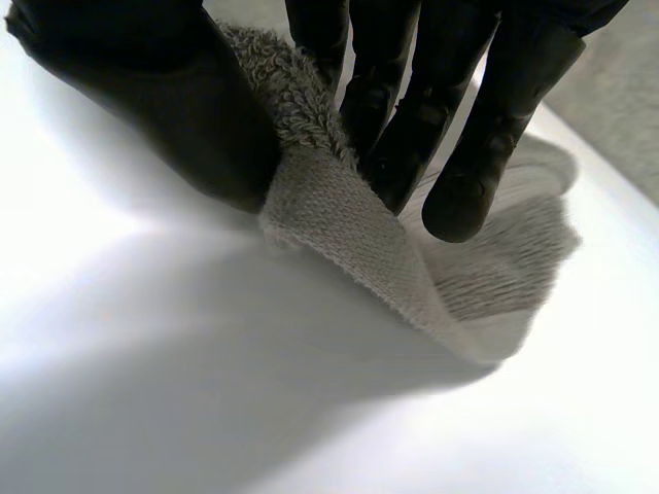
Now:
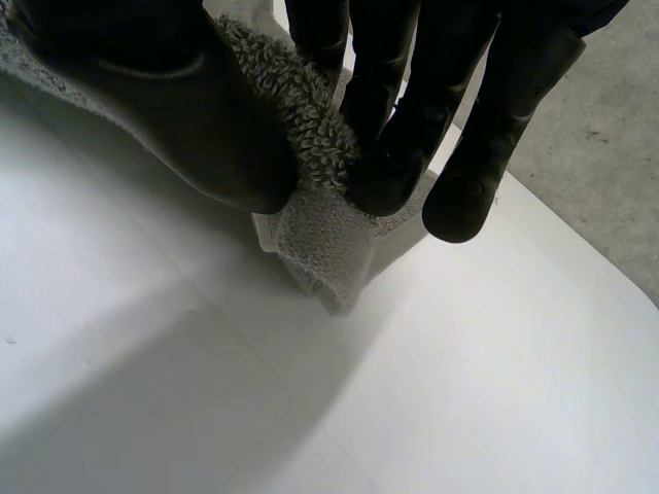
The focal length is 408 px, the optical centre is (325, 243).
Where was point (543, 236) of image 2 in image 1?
out of view
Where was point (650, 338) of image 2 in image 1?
out of view
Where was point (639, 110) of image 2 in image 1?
out of view
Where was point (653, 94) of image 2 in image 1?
out of view
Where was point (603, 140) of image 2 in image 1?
out of view
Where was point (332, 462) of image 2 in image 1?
out of view
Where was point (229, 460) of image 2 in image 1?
out of view
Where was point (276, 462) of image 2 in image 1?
out of view
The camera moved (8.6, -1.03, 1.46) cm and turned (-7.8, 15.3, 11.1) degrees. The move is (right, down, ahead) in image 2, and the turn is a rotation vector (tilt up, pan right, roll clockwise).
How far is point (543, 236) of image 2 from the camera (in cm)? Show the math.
In image 1: out of view, so can't triangulate
Depth by eye ≈ 50.0 cm
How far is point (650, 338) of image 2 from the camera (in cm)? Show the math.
In image 1: out of view, so can't triangulate
Depth by eye ≈ 46.4 cm
